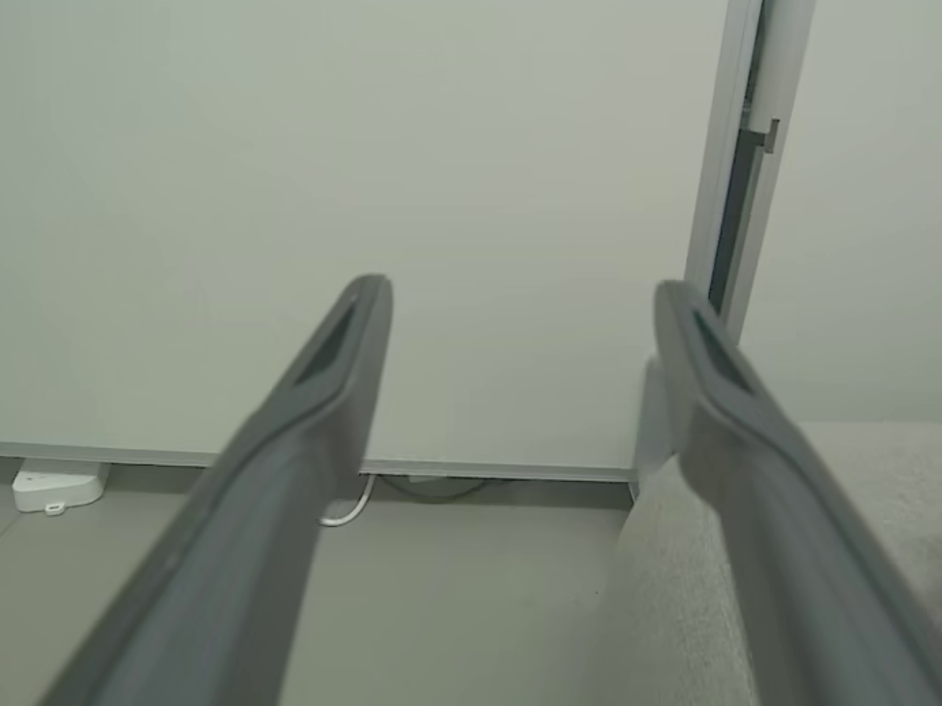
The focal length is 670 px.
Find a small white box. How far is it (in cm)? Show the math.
Location: (58, 485)
Edges: (14, 486), (102, 489)
Size in the image = sqrt((102 - 14)**2 + (489 - 486)**2) = 88 px
True size ~ 9.7 cm
Depth = focal length * true size / size in the image = 670 * 9.7 / 88 = 73.9 cm
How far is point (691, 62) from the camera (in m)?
0.613
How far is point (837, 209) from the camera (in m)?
0.668
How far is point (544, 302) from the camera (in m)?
0.705
